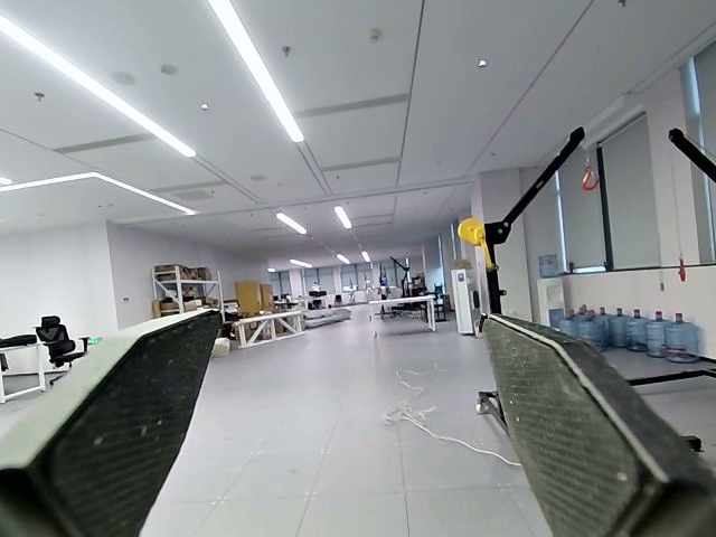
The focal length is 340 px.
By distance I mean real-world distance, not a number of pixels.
distance the spot at <205, 311> to the spot at <125, 345>: 2.7 cm.
the spot at <519, 422> camera distance: 8.0 cm.
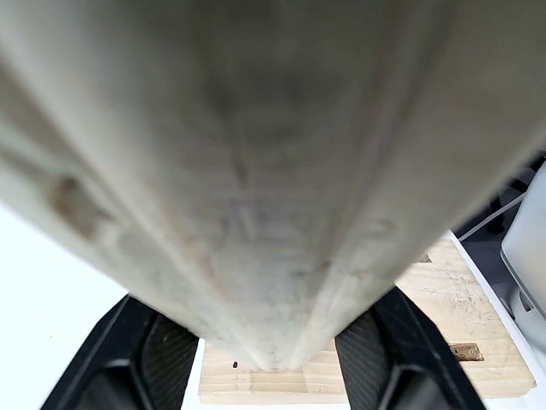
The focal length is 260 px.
distance the spot at <9, 382> to the spot at <267, 352>: 23.2 cm.
the spot at <80, 85> camera distance: 2.9 cm.
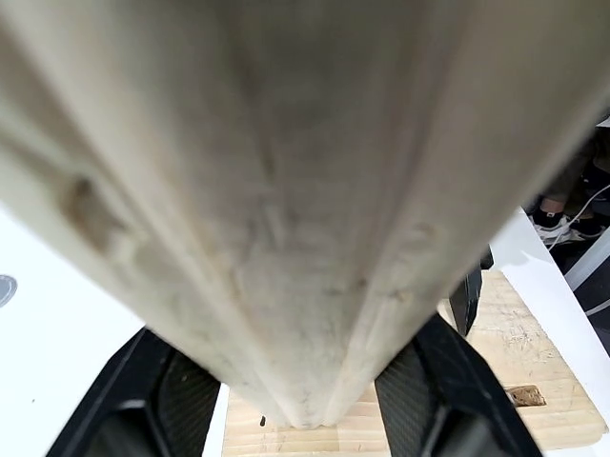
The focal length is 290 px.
distance the spot at <465, 159> to the spot at <101, 79>: 4.0 cm.
the spot at <86, 68> camera distance: 2.9 cm.
